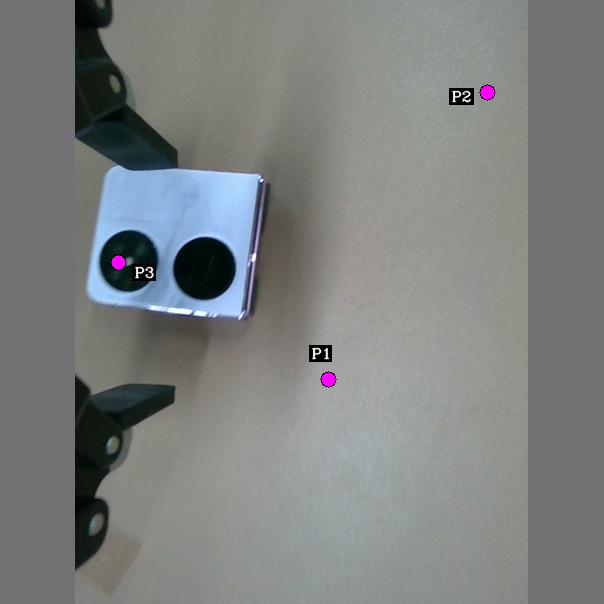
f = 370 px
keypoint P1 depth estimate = 18.7 cm
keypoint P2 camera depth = 19.4 cm
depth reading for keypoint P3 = 18.0 cm
